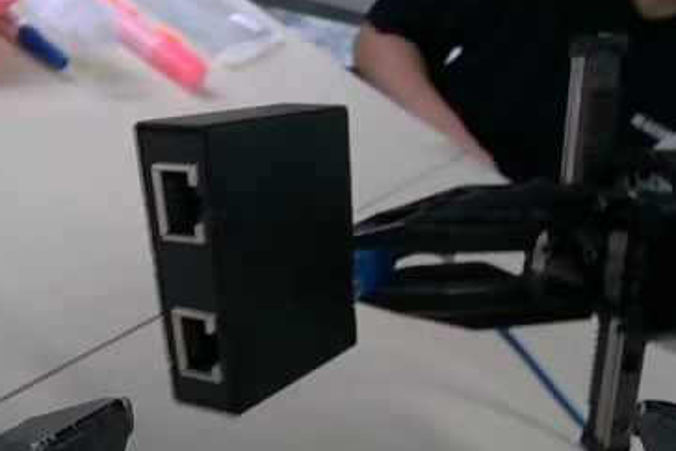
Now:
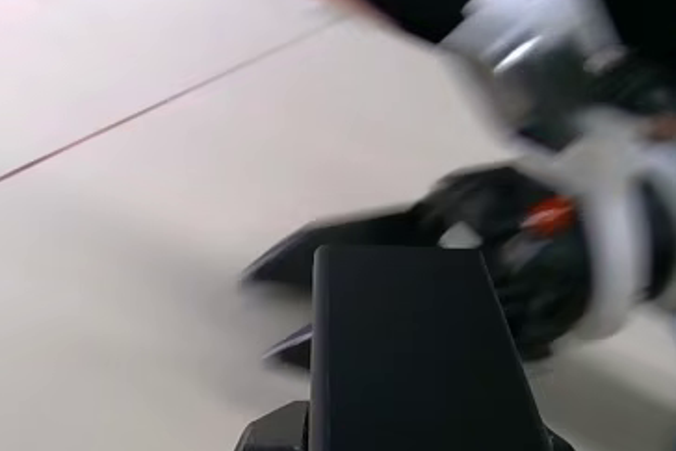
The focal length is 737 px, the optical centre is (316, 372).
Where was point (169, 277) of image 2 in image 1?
[330, 406]
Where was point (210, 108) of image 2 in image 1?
hidden
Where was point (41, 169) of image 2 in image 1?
hidden
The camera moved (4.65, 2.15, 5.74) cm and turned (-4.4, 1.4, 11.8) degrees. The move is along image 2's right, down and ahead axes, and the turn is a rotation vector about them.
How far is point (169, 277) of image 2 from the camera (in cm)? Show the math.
Same point in image 1: (330, 406)
Lens distortion: small
Corrected for the turn = (330, 406) rotated by (4.4, -1.4, -11.8) degrees = (313, 348)
Disparity in x = 313 - 169 = 144 px
Pixels from centre = 313 - 316 = -3 px
Depth = (focal length * move right - pixels from centre * move ahead) / disparity = (737 * 4.65 - (-3) * 5.74) / 144 = (3427.05 - (-17.22)) / 144 = 3444.27 / 144 = 23.9 cm
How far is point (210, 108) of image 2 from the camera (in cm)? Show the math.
Same point in image 1: hidden, so can't triangulate
Estimated depth ≈ 36.3 cm
